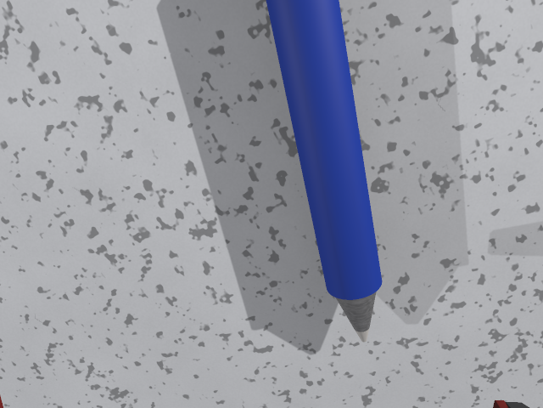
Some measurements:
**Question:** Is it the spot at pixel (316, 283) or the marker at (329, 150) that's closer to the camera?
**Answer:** marker at (329, 150)

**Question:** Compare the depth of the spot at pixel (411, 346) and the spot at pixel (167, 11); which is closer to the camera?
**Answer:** spot at pixel (167, 11)

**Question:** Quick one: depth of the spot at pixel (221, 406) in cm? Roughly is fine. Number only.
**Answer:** 17

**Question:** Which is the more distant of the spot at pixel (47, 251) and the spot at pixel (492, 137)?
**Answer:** spot at pixel (47, 251)

